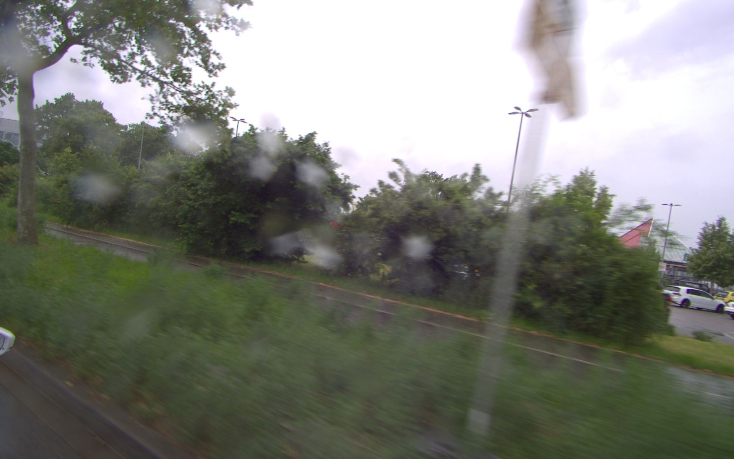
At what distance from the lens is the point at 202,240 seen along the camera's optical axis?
14.2 meters

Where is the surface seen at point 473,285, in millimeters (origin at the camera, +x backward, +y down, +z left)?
(-10435, 1204, -2907)

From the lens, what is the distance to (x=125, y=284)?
5.94 metres

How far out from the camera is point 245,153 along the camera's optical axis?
12965 millimetres

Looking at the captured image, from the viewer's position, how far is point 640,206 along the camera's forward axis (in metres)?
7.56

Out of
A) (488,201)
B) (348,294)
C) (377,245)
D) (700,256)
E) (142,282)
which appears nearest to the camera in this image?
(142,282)

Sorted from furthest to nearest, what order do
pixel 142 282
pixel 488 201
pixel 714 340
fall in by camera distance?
1. pixel 714 340
2. pixel 488 201
3. pixel 142 282

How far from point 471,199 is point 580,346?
5112 millimetres

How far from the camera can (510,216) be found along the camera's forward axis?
1051 cm

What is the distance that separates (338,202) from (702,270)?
31.4m

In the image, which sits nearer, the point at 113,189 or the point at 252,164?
the point at 252,164

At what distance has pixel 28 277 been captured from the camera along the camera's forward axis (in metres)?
4.87

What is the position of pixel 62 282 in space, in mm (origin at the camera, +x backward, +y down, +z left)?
(-6347, 695, 5152)

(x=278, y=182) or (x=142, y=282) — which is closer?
(x=142, y=282)

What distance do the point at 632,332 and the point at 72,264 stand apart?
437 inches

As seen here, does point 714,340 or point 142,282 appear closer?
point 142,282

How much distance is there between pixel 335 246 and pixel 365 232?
1.38 meters

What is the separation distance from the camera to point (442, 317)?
898 cm

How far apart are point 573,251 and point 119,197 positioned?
20820mm

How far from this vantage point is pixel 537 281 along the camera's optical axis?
917 cm

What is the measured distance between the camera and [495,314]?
29.6 ft

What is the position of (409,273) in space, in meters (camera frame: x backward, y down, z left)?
(-11.20, 0.95, -1.21)

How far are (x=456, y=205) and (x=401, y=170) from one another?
8.60 feet
